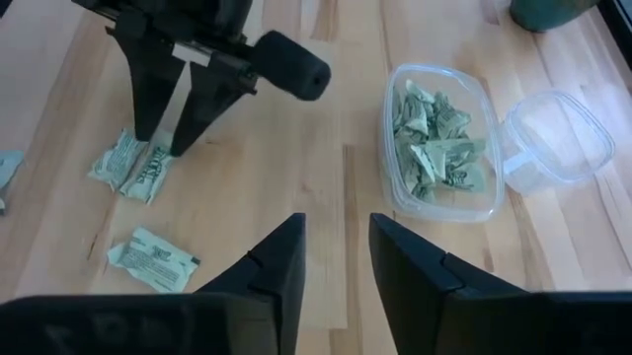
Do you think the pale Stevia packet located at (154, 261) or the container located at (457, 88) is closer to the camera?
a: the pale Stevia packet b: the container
a
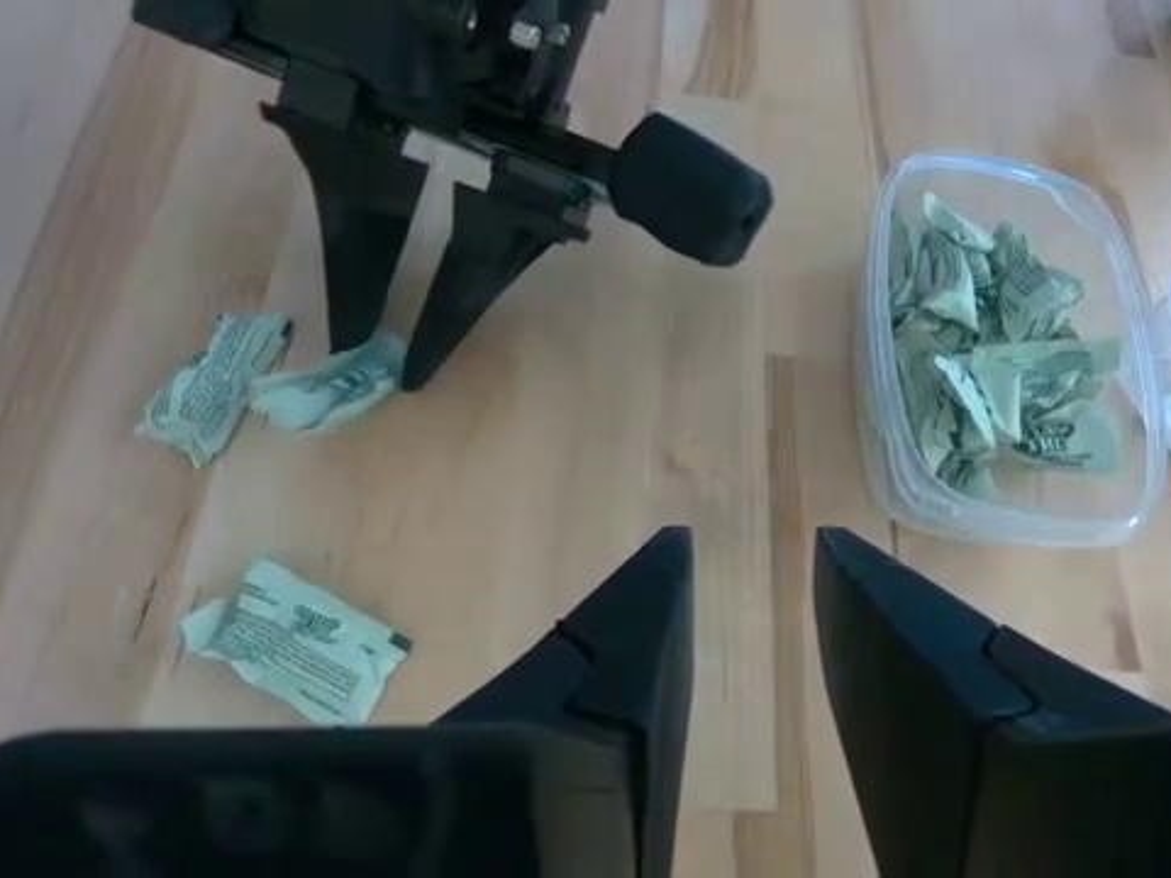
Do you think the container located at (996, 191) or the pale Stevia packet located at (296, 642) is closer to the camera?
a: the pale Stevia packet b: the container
a
